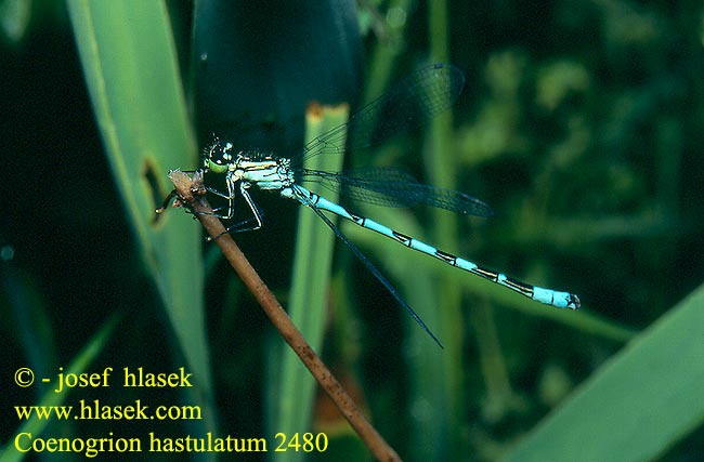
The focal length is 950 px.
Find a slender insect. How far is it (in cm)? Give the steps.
Pixel: (368, 181)
Edges: (216, 139), (576, 298)
Apparent span = sqrt((576 - 216)^2 + (298 - 139)^2) = 394 px
Real span: about 3.2 cm
Depth = focal length * real span / apparent span = 950 * 3.2 / 394 = 7.7 cm
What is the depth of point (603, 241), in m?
0.102
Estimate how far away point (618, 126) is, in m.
0.100
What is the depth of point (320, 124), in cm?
6.3
